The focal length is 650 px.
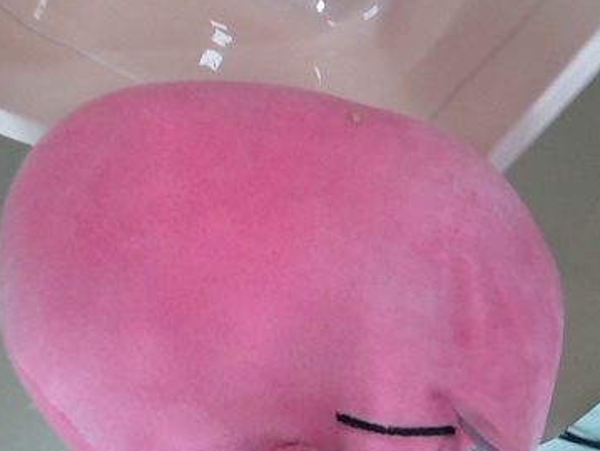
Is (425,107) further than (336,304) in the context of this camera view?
Yes

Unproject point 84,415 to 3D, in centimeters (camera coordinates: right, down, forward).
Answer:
(-5.9, 5.2, 17.5)

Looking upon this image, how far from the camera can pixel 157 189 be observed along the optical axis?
0.621ft

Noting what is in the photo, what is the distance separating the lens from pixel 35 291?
18.4cm

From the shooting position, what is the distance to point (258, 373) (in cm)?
16.9

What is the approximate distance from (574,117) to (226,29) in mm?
229

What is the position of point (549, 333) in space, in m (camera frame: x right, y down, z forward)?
(0.080, 0.035, 0.202)

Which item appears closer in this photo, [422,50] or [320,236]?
[320,236]

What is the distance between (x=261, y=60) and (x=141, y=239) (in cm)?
17.8

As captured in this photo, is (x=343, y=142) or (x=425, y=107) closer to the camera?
(x=343, y=142)

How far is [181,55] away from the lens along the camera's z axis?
30.7 cm

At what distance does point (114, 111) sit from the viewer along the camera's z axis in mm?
203

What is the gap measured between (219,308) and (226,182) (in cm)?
3.7

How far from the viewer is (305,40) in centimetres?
35.8

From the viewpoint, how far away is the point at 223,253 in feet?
0.600

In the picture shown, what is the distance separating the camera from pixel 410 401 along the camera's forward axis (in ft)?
0.558

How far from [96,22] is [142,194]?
0.429 feet

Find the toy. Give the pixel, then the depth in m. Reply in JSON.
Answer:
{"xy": [281, 308], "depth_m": 0.175}
